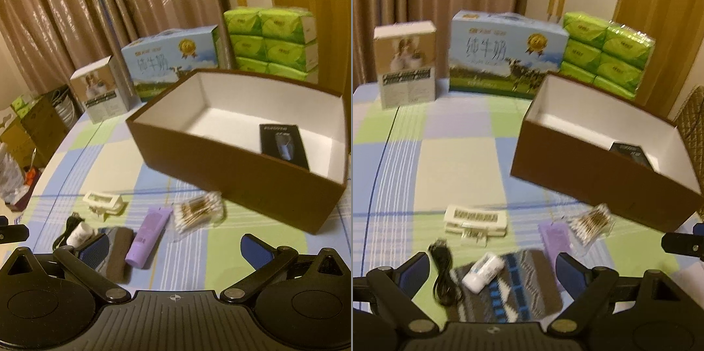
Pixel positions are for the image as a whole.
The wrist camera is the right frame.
### How much is the width of the small white bottle at column 485, row 275?
(A) 11.8 cm
(B) 5.7 cm
(C) 2.8 cm
C

### Could you tell me how far apart the small white bottle at column 485, row 275 and the purple tube at column 554, row 241 really are?
(A) 12.2 cm
(B) 17.7 cm
(C) 8.4 cm
A

### I'm wondering how far the blue milk carton at column 506, row 51 is from the patterned dark cloth at column 519, row 290.
(A) 50.5 cm
(B) 71.0 cm
A

### I'm curious how long the small white bottle at column 485, row 275 is.
(A) 17.6 cm
(B) 11.6 cm
(C) 5.1 cm
(D) 7.7 cm
C

### Distance from the table at column 441, row 159 to the small white carton at column 407, row 63?
(A) 51.2 cm
(B) 23.9 cm
B

